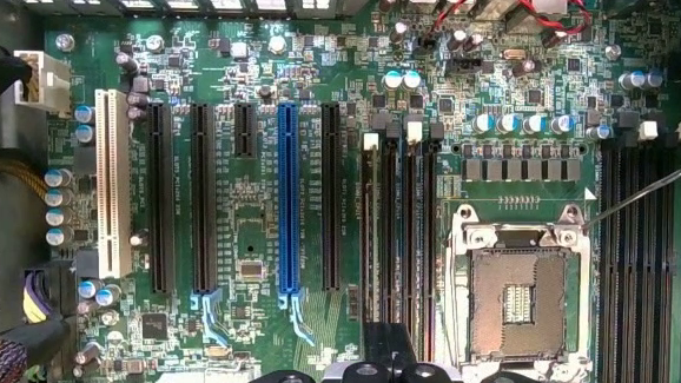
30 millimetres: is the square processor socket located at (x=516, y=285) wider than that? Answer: yes
